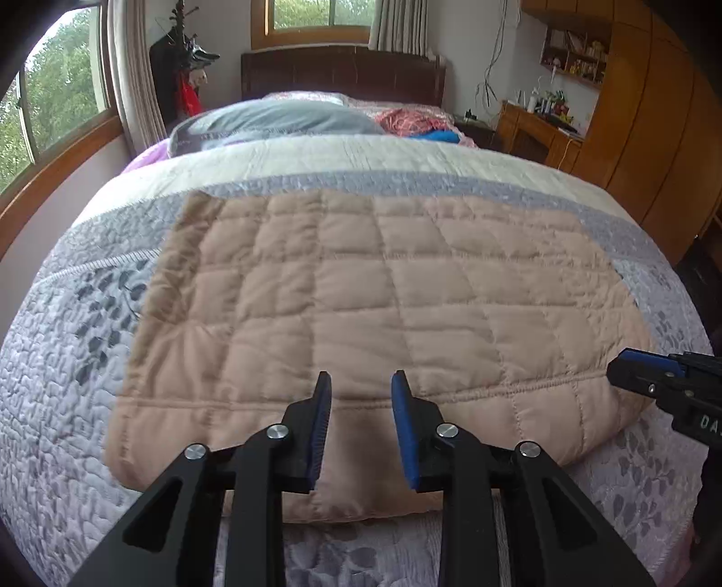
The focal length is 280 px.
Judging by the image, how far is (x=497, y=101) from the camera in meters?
2.007

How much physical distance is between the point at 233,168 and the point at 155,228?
183 millimetres

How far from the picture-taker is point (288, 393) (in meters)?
0.137

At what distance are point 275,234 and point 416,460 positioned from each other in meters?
0.200

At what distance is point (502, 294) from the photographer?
18.6 centimetres

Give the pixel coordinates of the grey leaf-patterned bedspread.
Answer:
[59, 384]

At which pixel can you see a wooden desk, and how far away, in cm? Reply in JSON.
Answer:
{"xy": [533, 131], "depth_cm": 174.9}

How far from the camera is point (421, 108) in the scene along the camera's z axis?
74.52 inches

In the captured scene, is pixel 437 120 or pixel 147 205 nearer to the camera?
pixel 147 205

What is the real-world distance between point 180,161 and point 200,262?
1.527ft

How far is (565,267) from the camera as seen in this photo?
0.216 metres

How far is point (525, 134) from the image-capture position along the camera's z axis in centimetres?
188.4

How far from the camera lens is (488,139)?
2.141m

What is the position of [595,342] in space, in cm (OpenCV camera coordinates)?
(18.5, 2.8, 15.8)

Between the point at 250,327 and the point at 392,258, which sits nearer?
the point at 250,327

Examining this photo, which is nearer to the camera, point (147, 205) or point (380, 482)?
point (380, 482)

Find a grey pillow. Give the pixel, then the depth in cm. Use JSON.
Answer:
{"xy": [280, 120], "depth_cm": 67.3}

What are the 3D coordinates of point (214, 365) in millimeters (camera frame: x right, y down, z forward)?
(-83, 33, 140)

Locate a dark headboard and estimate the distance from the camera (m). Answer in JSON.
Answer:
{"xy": [343, 72], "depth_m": 1.753}

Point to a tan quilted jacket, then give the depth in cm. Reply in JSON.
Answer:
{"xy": [370, 294], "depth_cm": 18.3}

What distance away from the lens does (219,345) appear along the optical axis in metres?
0.149

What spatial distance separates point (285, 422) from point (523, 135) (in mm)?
2934
